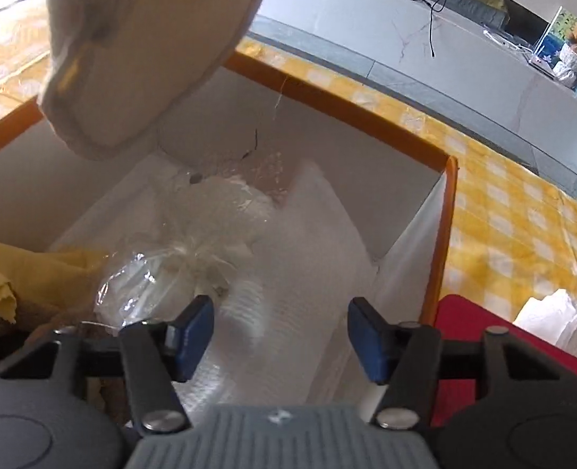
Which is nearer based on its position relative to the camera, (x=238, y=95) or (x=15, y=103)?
(x=238, y=95)

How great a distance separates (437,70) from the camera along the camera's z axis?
1.388m

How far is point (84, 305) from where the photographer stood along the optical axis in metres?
0.193

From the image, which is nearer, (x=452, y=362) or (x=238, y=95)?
(x=452, y=362)

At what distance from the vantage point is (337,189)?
9.36 inches

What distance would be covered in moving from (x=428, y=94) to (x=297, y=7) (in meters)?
0.621

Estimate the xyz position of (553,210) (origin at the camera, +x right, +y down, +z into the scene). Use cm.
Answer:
(31.2, -2.4, 39.5)

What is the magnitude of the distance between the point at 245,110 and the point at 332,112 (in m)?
0.052

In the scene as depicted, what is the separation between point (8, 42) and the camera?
1.112 ft

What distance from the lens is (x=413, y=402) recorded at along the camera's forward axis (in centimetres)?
6.1

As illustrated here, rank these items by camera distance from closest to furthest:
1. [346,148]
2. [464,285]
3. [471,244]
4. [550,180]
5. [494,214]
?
[346,148]
[464,285]
[471,244]
[494,214]
[550,180]

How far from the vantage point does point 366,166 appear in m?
0.222

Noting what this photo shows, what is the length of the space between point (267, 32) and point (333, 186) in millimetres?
1378

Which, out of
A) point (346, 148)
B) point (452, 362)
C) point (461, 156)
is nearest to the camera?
point (452, 362)

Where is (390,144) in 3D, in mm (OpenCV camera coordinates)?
(56, -48, 208)

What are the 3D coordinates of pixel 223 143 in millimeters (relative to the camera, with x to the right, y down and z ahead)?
(-41, -58, 247)

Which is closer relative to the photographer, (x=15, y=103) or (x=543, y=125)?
(x=15, y=103)

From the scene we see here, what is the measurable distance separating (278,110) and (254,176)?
5.0cm

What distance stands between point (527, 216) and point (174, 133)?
352mm

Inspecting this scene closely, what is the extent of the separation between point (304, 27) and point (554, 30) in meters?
1.091

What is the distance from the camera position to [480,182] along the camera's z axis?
37.9cm

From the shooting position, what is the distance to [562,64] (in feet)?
4.135

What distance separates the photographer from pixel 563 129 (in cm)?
132.8
